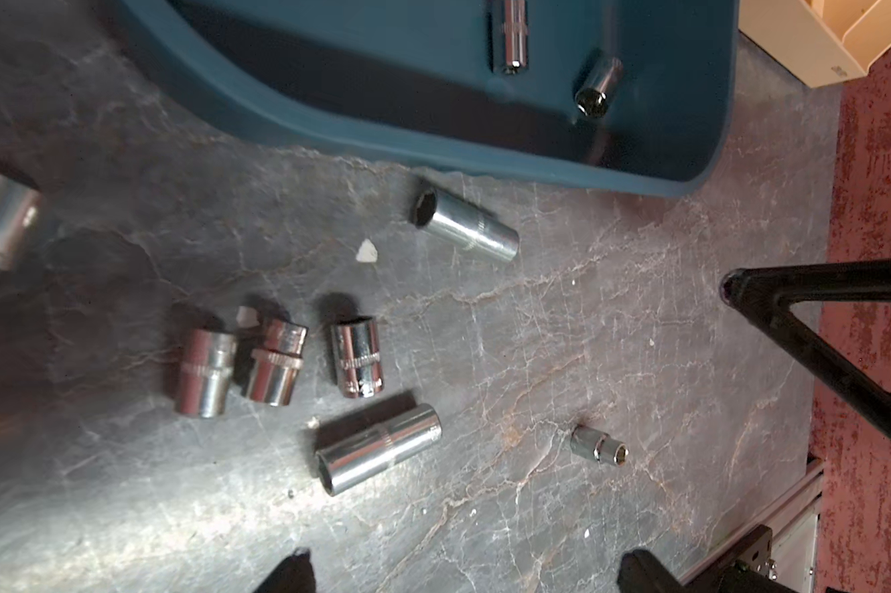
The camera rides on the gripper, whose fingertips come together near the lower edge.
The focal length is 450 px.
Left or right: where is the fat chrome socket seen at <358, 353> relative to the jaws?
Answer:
left
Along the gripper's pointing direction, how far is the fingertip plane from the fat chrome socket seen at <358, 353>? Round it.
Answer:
8 centimetres
